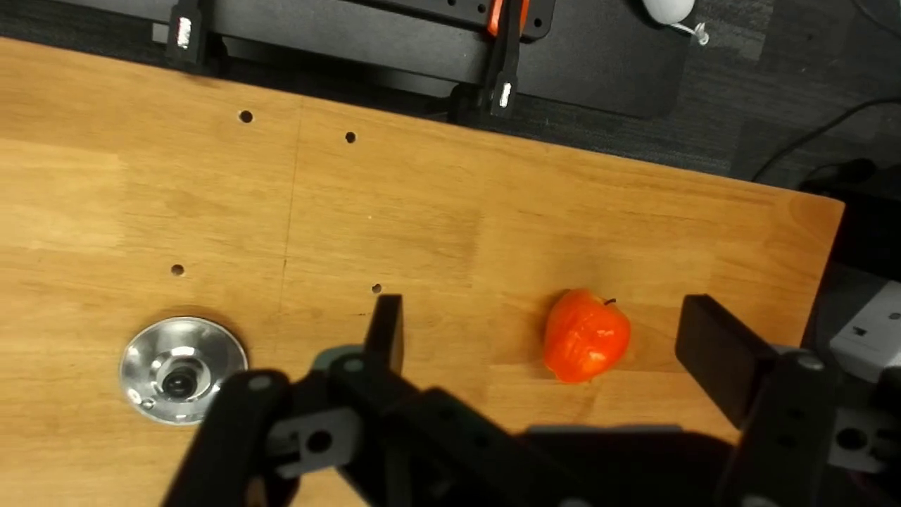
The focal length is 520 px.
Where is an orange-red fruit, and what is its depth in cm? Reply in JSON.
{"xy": [588, 336], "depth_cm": 45.3}
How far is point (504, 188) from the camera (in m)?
0.467
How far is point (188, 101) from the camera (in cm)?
38.3
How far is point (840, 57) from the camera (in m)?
1.517
